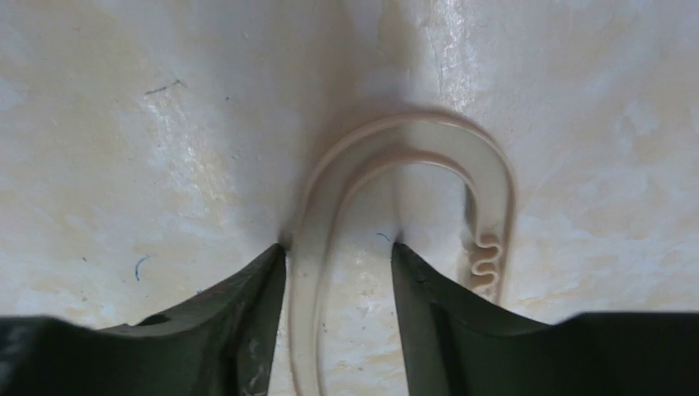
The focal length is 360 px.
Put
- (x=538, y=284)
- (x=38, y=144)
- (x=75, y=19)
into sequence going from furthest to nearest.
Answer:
(x=538, y=284), (x=38, y=144), (x=75, y=19)

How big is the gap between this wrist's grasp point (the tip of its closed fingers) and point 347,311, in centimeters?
4.2

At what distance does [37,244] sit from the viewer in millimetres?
148

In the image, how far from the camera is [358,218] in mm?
140

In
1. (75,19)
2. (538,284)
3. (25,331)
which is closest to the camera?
(25,331)

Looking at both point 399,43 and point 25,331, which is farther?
point 399,43

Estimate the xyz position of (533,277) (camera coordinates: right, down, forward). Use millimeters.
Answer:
(83, 35, 161)

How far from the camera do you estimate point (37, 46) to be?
0.337ft

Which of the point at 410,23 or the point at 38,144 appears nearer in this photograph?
the point at 410,23

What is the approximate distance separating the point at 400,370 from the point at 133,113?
185mm

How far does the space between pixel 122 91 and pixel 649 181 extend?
0.186 meters

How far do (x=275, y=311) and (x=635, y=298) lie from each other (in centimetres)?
17.0

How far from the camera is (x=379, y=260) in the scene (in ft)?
0.504

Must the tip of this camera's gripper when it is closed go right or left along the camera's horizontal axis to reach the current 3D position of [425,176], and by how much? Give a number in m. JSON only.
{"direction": "right", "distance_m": 0.031}

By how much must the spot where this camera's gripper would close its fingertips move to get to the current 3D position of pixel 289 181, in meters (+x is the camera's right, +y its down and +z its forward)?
(-0.018, -0.027, -0.019)

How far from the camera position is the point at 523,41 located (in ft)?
0.337

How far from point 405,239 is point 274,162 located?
62 mm

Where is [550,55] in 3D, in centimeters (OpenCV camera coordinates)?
(6.0, -4.3, 10.5)

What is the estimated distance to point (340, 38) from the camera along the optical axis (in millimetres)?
102

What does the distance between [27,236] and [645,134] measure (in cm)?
23.7

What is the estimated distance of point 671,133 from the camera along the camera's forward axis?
0.120m

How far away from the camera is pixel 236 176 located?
0.129 meters

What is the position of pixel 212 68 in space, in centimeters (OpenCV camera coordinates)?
(-4.1, -4.0, 10.7)

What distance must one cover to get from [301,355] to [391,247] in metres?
0.091

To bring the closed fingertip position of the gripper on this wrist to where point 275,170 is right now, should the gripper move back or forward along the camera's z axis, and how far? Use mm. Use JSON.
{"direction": "back", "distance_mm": 21}

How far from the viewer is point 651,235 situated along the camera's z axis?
0.481 feet

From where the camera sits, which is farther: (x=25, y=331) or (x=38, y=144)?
(x=38, y=144)
